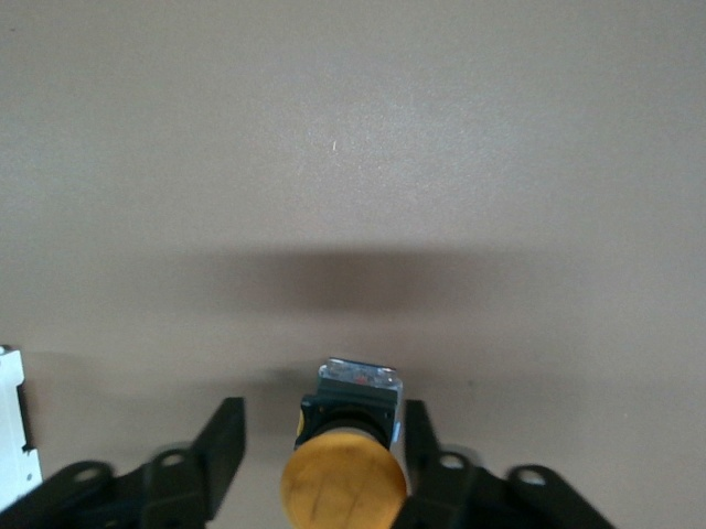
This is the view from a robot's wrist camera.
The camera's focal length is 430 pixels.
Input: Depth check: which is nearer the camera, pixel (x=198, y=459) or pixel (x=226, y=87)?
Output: Pixel (x=198, y=459)
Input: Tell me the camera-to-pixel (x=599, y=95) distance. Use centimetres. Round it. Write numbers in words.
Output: Eighteen centimetres
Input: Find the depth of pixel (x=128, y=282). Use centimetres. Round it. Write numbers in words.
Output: Twenty centimetres
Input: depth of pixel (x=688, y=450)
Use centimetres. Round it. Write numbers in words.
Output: Twenty centimetres
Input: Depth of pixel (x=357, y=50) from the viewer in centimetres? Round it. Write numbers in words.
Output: Eighteen centimetres
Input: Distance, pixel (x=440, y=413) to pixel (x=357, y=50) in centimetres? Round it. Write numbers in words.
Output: Seventeen centimetres
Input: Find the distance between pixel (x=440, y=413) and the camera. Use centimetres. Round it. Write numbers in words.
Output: Twenty centimetres
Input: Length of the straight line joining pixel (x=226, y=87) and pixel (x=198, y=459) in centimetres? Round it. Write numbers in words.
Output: Fifteen centimetres
